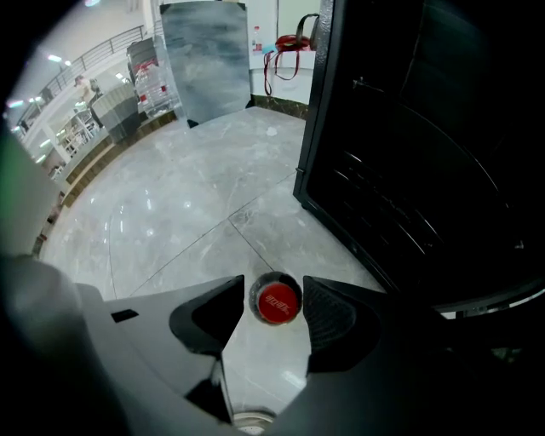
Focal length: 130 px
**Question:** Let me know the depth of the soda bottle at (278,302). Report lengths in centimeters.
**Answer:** About 9.7 cm.

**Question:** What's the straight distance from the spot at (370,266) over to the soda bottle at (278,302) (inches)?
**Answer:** About 8.3 in.

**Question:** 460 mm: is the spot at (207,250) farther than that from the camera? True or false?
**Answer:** False.

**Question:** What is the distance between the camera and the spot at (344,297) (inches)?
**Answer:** About 2.5 in.

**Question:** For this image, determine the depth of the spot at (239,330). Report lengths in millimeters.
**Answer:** About 181 mm.

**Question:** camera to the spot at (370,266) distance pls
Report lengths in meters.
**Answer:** About 0.203 m.

